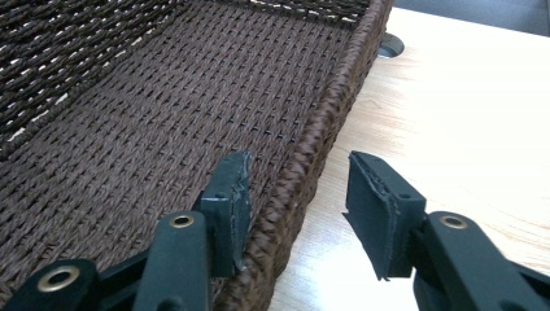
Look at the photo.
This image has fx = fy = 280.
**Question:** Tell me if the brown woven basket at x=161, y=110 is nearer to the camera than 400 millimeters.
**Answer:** yes

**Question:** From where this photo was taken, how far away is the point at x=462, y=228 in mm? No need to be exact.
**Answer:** 64

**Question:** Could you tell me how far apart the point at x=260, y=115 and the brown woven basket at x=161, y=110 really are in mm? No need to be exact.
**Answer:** 93

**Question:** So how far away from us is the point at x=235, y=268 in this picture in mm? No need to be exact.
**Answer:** 76

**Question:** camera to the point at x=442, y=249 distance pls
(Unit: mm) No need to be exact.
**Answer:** 58

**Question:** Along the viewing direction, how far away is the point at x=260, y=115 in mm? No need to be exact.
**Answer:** 251

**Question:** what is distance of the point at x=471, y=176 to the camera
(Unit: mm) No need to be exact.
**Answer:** 225

